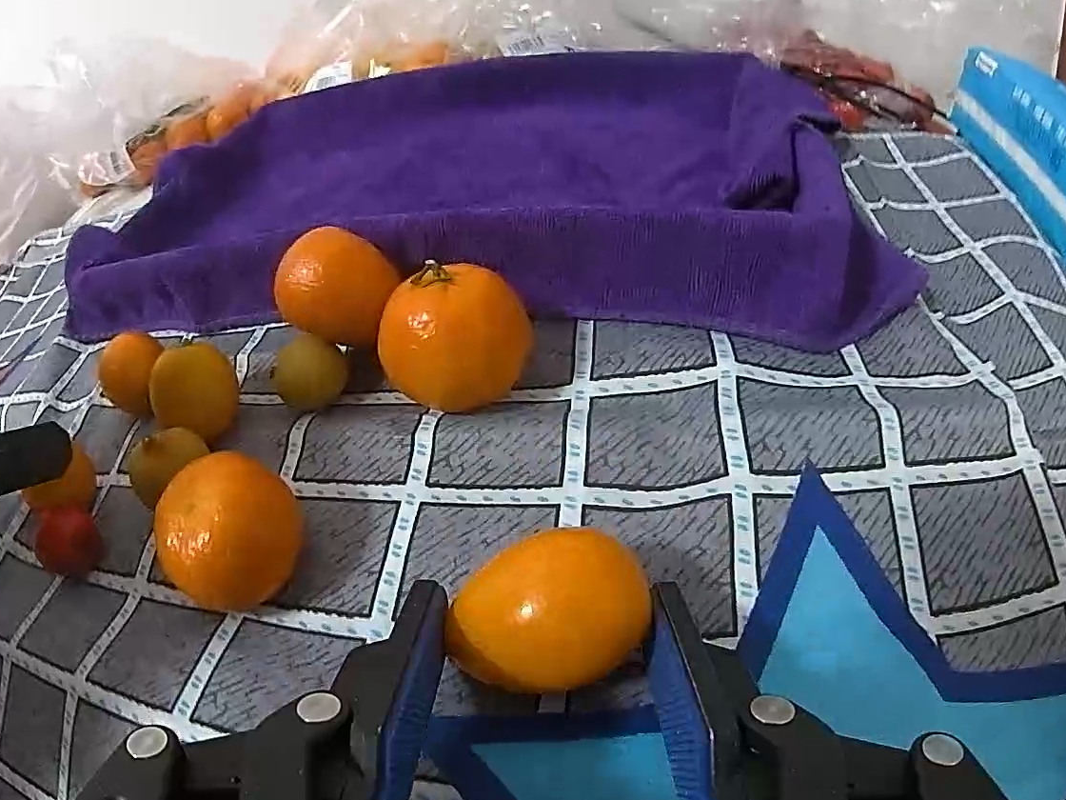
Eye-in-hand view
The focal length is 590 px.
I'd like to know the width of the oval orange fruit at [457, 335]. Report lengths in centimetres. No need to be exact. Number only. 4
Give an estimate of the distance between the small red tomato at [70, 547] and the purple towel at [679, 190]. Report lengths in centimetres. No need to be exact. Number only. 27
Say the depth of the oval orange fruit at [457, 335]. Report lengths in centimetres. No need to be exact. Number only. 15
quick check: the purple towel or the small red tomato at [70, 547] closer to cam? small red tomato
